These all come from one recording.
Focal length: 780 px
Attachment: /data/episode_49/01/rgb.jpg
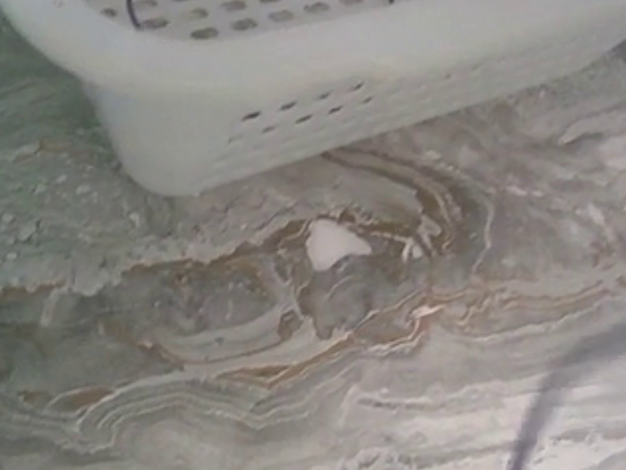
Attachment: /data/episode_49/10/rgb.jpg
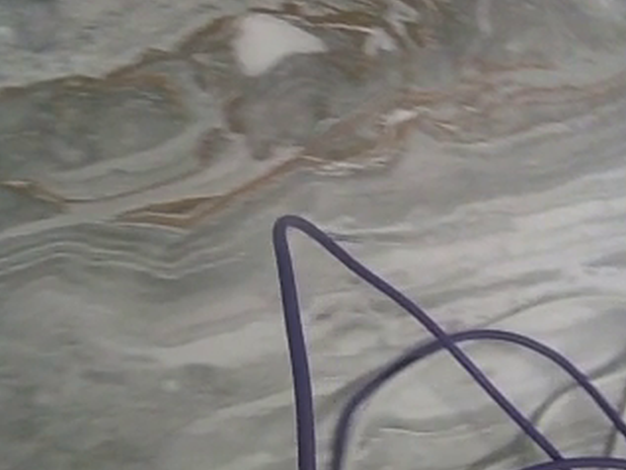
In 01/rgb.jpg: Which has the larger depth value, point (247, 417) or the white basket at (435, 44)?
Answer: Point (247, 417) is the more distant one.
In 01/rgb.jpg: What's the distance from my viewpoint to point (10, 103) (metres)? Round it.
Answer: The depth is 0.25 metres.
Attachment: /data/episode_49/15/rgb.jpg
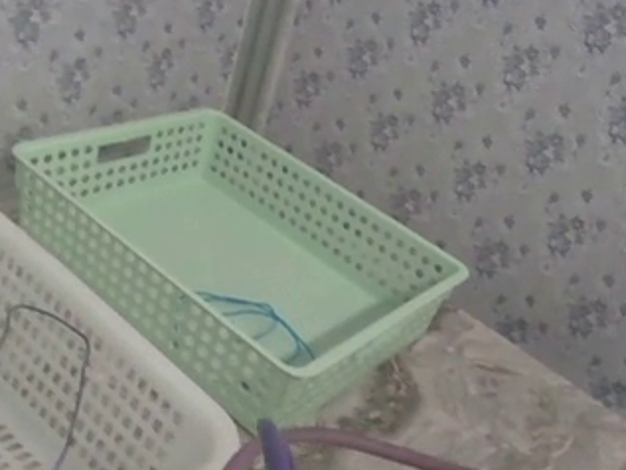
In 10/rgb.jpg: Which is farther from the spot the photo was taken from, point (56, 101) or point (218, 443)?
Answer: Point (56, 101) is the more distant one.
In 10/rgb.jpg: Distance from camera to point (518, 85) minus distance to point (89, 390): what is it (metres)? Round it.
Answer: Point (518, 85) is 0.05 metres farther back.
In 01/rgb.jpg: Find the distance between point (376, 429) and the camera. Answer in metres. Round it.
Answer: Roughly 0.23 metres.
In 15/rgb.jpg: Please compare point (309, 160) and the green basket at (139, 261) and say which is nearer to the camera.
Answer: Should be the green basket at (139, 261).
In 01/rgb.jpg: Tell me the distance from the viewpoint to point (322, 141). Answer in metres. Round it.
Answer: 0.25 metres, roughly.
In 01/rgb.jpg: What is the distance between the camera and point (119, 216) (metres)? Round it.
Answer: It's about 0.24 metres away.
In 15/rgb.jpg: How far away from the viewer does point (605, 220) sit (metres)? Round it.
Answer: Approximately 0.76 metres.
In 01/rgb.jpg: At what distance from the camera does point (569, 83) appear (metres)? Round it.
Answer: Approximately 0.32 metres.
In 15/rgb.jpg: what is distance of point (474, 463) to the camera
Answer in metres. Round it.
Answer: About 0.61 metres from the camera.
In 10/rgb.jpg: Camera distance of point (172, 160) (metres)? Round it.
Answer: Close to 0.17 metres.
